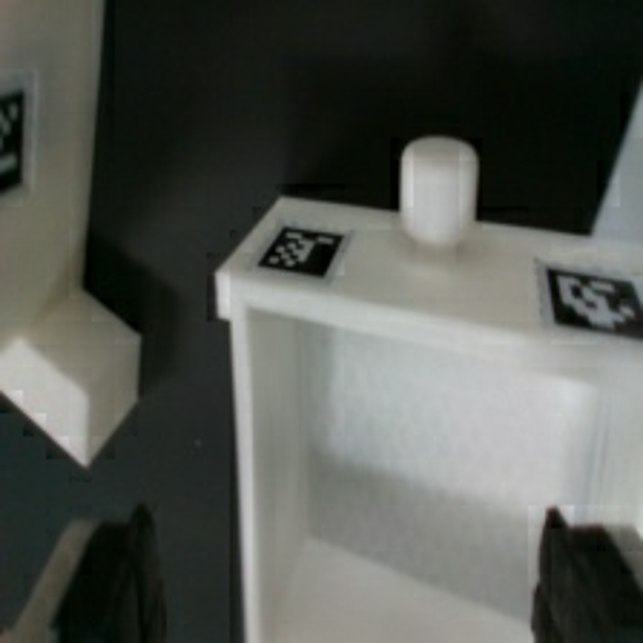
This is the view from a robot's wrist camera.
the small white knob located at x=437, y=173 real width ... 0.018 m
depth reading for the small white knob located at x=437, y=173 ... 0.113 m
